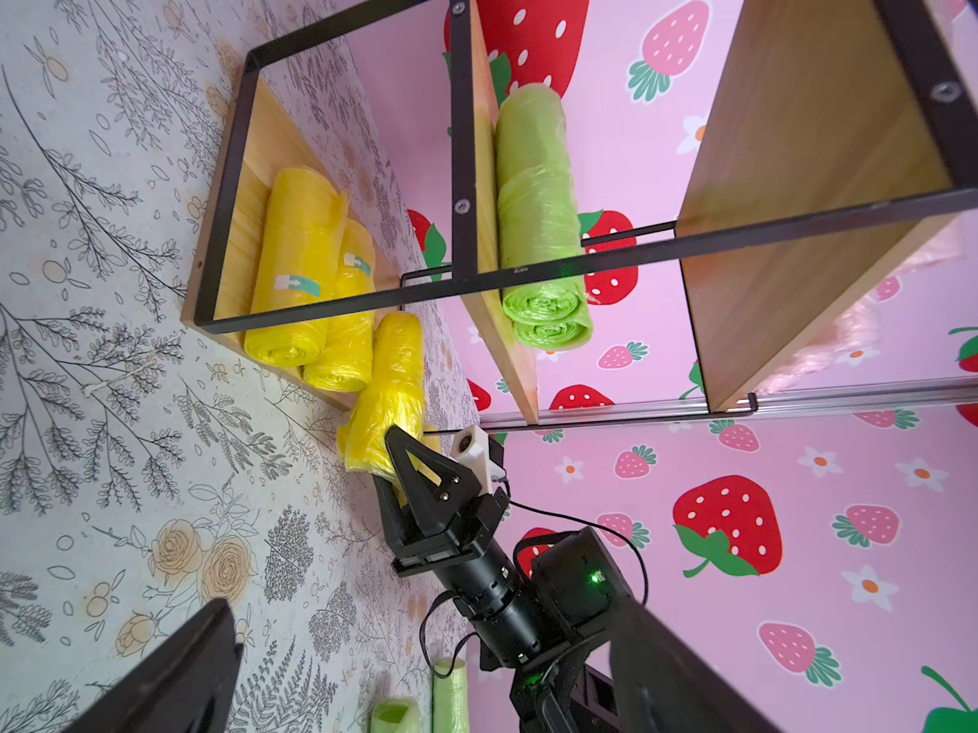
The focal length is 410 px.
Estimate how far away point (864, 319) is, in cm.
22.8
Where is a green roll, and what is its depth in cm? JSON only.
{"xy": [548, 311], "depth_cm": 25.5}
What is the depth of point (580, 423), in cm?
93.8
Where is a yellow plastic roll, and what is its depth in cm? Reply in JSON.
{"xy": [307, 207], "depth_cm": 28.4}
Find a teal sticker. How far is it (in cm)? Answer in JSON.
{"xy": [287, 281], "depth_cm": 25.9}
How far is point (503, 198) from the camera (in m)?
0.252
